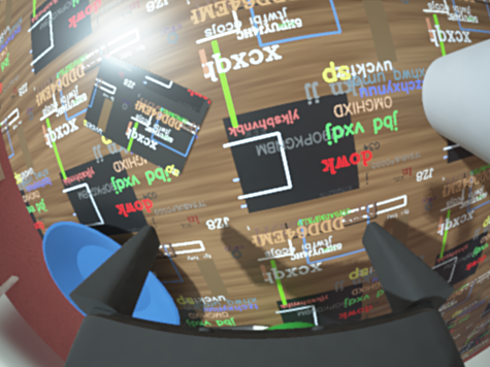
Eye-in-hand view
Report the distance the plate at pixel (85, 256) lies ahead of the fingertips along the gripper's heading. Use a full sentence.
Measured along the approach axis, the fingertips are short of the plate at pixel (85, 256) by 3.0 centimetres.

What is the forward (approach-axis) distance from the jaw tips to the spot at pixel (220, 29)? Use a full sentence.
The gripper's remaining advance to be level with the spot at pixel (220, 29) is 5.9 centimetres.

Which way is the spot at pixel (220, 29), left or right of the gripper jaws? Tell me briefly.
The spot at pixel (220, 29) lies to the gripper's left.

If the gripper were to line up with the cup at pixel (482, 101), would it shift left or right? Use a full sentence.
Compared with the jaws, the cup at pixel (482, 101) is off to the right.

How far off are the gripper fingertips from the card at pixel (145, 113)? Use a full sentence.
The straight-line distance between the gripper tips and the card at pixel (145, 113) is 10.3 centimetres.

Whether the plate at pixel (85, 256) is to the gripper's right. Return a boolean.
false

